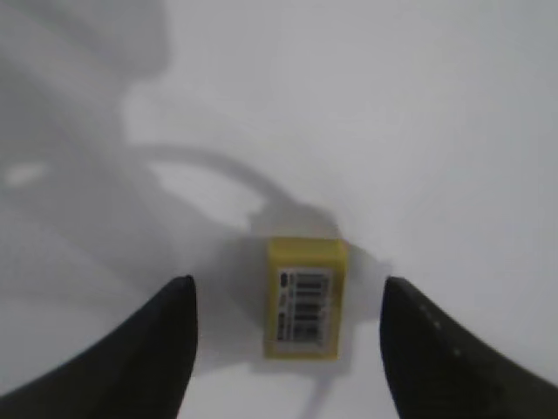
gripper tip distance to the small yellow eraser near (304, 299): 0.7 centimeters
